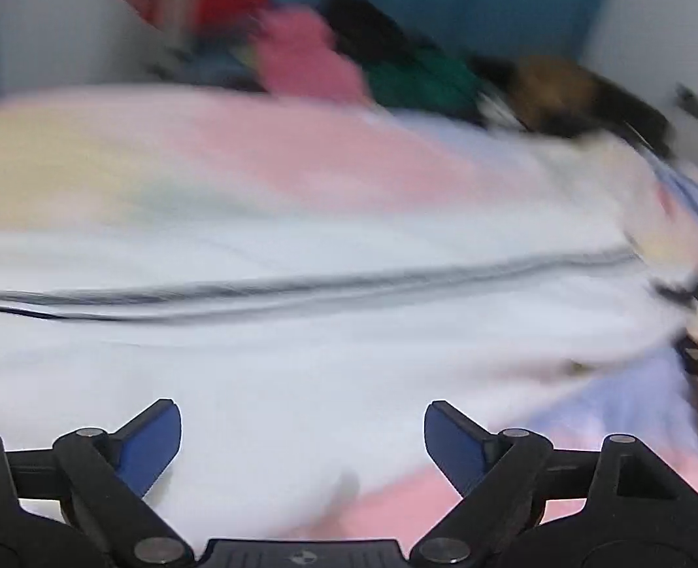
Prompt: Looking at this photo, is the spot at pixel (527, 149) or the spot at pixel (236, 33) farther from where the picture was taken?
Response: the spot at pixel (236, 33)

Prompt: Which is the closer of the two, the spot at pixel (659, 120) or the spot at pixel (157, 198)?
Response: the spot at pixel (157, 198)

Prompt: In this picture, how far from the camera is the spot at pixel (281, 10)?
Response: 1.53 m

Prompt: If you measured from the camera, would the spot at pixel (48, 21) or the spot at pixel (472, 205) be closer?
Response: the spot at pixel (472, 205)

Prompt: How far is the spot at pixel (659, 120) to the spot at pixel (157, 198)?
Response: 1.92 m

